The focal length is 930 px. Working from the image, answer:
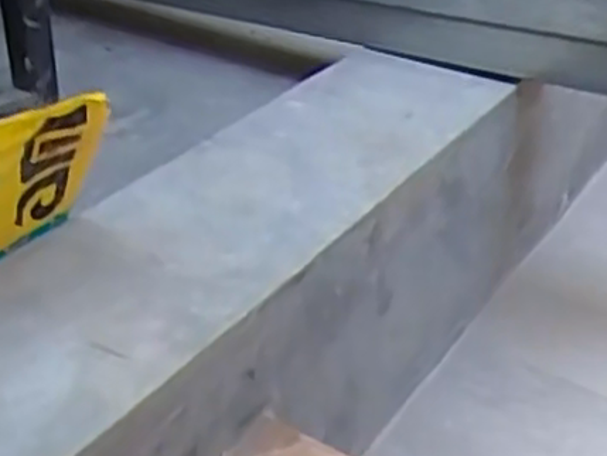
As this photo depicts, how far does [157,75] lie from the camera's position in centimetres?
107.3

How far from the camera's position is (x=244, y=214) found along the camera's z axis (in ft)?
2.170

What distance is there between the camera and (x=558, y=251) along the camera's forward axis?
43.60 inches

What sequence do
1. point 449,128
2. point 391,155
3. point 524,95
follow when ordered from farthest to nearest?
point 524,95, point 449,128, point 391,155

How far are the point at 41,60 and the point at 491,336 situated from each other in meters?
0.521

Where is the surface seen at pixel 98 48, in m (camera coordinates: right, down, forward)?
(-0.240, -0.209, 1.085)

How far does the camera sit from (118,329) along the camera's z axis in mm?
541

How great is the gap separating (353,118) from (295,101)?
60 millimetres

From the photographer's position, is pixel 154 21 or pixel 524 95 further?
pixel 154 21

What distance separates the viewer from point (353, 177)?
70.4cm

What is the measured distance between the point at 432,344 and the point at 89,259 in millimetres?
405

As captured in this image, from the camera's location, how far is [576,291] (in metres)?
1.048

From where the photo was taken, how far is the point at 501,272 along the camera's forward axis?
1023 millimetres

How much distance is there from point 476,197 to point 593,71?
165 mm

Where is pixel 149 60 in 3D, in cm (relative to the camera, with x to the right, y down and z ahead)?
(-18.3, -19.9, 110.3)

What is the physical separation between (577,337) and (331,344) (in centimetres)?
39.7

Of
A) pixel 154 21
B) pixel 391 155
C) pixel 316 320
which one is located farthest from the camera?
pixel 154 21

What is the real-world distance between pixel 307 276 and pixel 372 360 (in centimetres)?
19.0

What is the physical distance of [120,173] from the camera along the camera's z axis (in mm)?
863

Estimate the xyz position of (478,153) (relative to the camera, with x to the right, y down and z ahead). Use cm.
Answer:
(16.5, -7.0, 88.1)

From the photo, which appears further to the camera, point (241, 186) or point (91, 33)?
point (91, 33)

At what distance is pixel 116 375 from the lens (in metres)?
0.511

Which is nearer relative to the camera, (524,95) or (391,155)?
(391,155)
